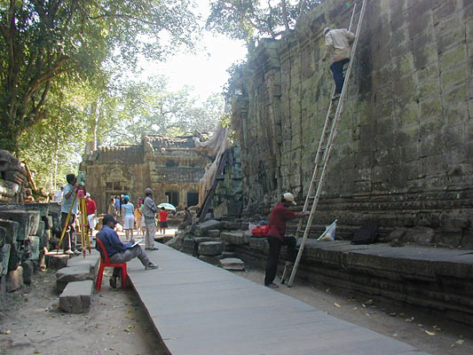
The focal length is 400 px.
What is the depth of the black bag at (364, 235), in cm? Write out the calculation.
Opposite edges: (353, 234), (377, 234)
True size: about 32.7 cm
Apparent size = 377 - 353 = 24 px
Distance = focal length * true size / apparent size = 400 * 32.7 / 24 = 545.0 cm
